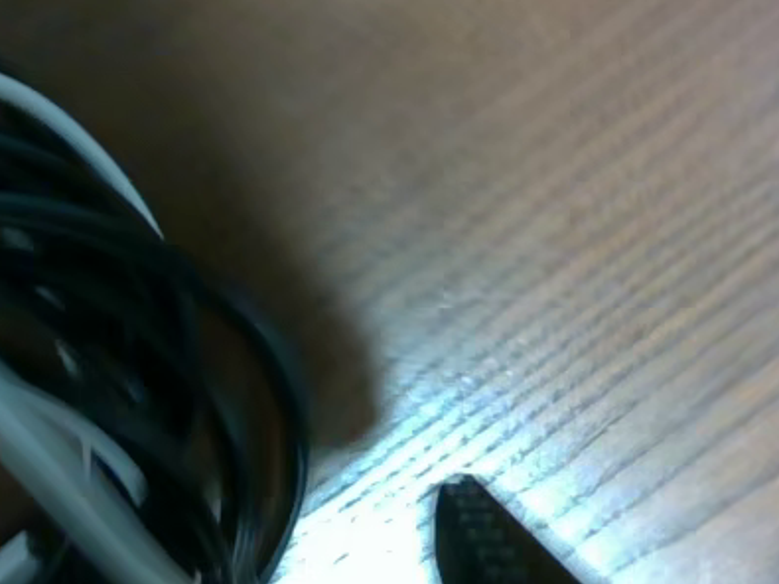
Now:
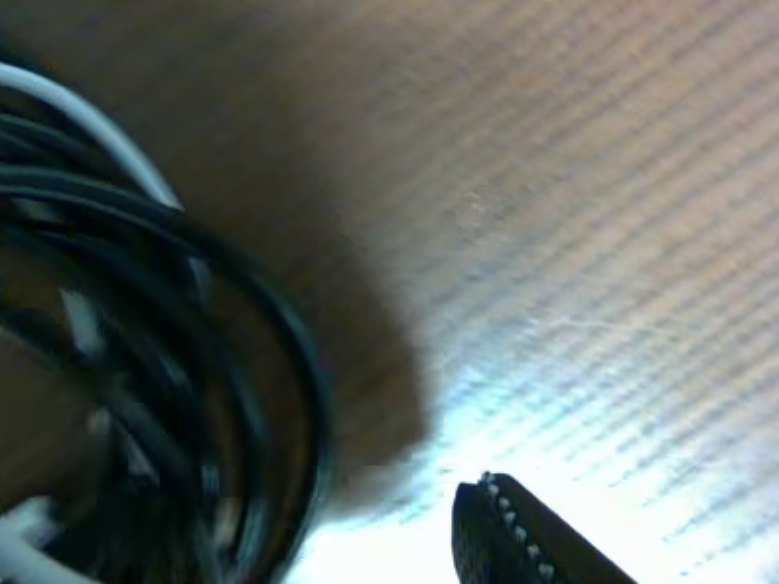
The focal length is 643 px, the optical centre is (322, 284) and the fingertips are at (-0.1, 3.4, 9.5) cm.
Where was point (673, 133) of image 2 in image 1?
[574, 106]
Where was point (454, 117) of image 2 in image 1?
[357, 88]
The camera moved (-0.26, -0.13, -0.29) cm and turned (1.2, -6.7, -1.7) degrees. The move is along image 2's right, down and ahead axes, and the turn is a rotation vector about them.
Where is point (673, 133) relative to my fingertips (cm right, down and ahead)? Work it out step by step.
In image 1: (574, 106)
Lens distortion: small, but the point shifts too little to triangulate reliably
Depth by eye ≈ 10.9 cm
Right of the camera = (x - centre x) * depth / focal length = (673 - 322) * 10.9 / 643 = 6.0 cm
Down from the camera = (y - centre y) * depth / focal length = (133 - 284) * 10.9 / 643 = -2.6 cm
Offset = (right, down, depth) - fingertips = (6.0, -2.6, 10.9) - (-0.1, 3.4, 9.5) = (6.1, -6.0, 1.4) cm
Would the fingertips close on that exact spot? no
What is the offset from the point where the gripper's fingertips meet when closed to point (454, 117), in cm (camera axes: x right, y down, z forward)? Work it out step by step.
In image 1: (357, 88)
Lens distortion: small, but the point shifts too little to triangulate reliably
Depth by eye ≈ 10.6 cm
Right of the camera = (x - centre x) * depth / focal length = (454 - 322) * 10.6 / 643 = 2.2 cm
Down from the camera = (y - centre y) * depth / focal length = (117 - 284) * 10.6 / 643 = -2.8 cm
Offset = (right, down, depth) - fingertips = (2.2, -2.8, 10.6) - (-0.1, 3.4, 9.5) = (2.3, -6.2, 1.1) cm
Would the fingertips close on that exact spot? no
